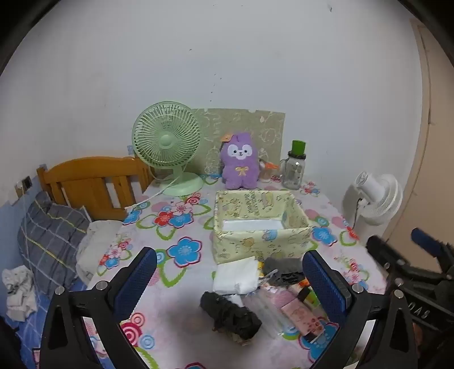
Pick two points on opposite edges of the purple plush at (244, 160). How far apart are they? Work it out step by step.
True size ≈ 13.1 cm
Edges: (223, 163), (258, 159)
Size in pixels = √((258 - 223)² + (163 - 159)²) = 35 px
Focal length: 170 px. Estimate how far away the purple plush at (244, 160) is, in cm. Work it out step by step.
Depth = focal length × true size / size in pixels = 170 × 13.1 / 35 = 63.6 cm
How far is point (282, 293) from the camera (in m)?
0.292
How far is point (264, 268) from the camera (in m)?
0.303
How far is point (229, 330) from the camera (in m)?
0.215
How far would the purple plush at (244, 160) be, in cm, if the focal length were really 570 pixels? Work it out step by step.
Depth = focal length × true size / size in pixels = 570 × 13.1 / 35 = 213.3 cm
